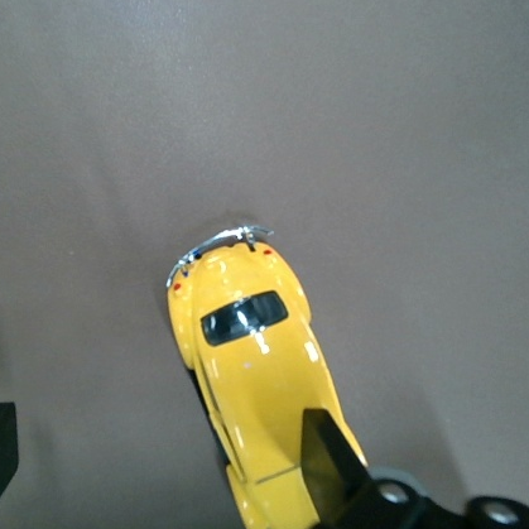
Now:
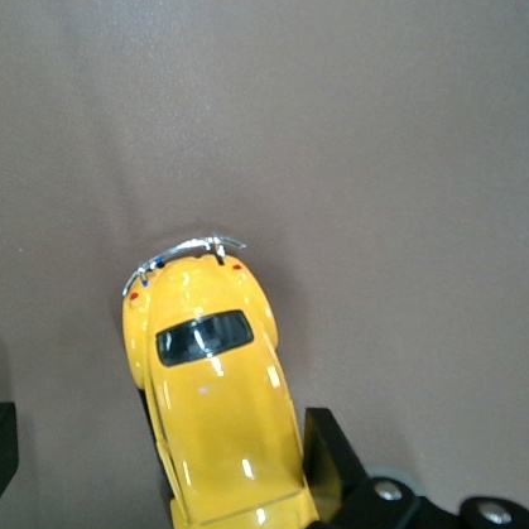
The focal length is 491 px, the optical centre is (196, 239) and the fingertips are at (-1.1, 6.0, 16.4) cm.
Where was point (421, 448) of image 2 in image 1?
[447, 416]
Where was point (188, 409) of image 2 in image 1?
[236, 382]
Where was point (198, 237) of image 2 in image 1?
[230, 228]
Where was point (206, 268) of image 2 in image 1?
[239, 255]
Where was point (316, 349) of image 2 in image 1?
[345, 327]
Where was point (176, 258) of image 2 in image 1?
[211, 248]
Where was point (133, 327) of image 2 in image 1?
[179, 314]
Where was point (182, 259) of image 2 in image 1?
[217, 249]
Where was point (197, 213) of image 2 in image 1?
[227, 208]
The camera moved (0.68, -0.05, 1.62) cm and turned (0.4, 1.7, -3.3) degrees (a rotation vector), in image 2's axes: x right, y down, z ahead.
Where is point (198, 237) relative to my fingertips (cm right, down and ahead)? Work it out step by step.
In image 1: (230, 228)
Lens distortion: small
Without the rotation = (230, 228) rotated by (-0.4, -1.7, 3.3) degrees = (216, 233)
Disparity in x = 216 - 198 = 18 px
Pixels from centre = 216 - 196 = 20 px
Depth = (focal length * move right - pixels from centre * move ahead) / disparity = (491 * 0.68 - 20 * 1.62) / 18 = (333.88 - 32.4) / 18 = 301.48 / 18 = 16.7 cm
Right of the camera = (x - centre x) * depth / focal length = (198 - 196) * 16.7 / 491 = 0.1 cm
Down from the camera = (y - centre y) * depth / focal length = (237 - 239) * 16.7 / 491 = -0.1 cm
From the fingertips = (right, down, depth) - fingertips = (0.1, -0.1, 16.7) - (-1.1, 6.0, 16.4) = (1.2, -6.1, 0.3) cm
Would closing now pinch that exact spot? no
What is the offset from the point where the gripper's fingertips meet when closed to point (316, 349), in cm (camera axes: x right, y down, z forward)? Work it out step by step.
In image 1: (345, 327)
Lens distortion: small
Without the rotation = (345, 327) rotated by (-0.4, -1.7, 3.3) degrees = (324, 338)
Disparity in y = 338 - 349 = -11 px
Pixels from centre = 338 - 239 = 99 px
Depth = (focal length * move down - pixels from centre * move ahead) / disparity = (491 * (-0.05) - 99 * 1.62) / (-11) = (-24.55 - 160.38) / (-11) = -184.93 / (-11) = 16.8 cm
Right of the camera = (x - centre x) * depth / focal length = (316 - 196) * 16.8 / 491 = 4.1 cm
Down from the camera = (y - centre y) * depth / focal length = (349 - 239) * 16.8 / 491 = 3.8 cm
From the fingertips = (right, down, depth) - fingertips = (4.1, 3.8, 16.8) - (-1.1, 6.0, 16.4) = (5.2, -2.2, 0.4) cm
Would closing now pinch that exact spot? no
